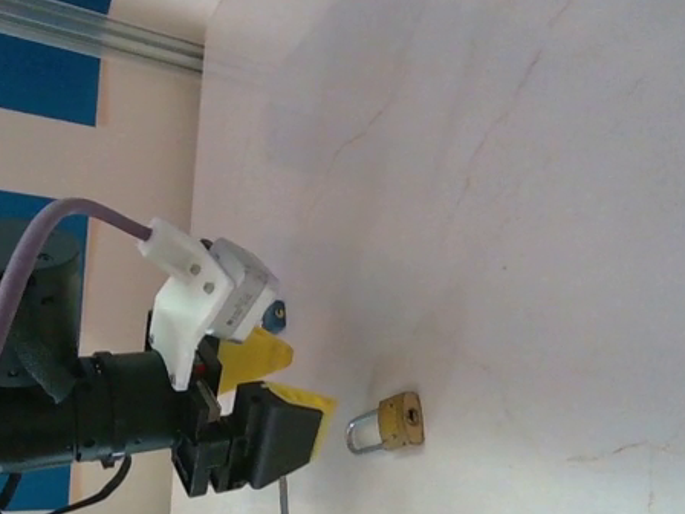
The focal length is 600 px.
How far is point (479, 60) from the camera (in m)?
0.313
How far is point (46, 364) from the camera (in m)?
0.271
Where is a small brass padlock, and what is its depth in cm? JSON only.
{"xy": [398, 415], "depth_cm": 33.9}
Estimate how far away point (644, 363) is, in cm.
21.9
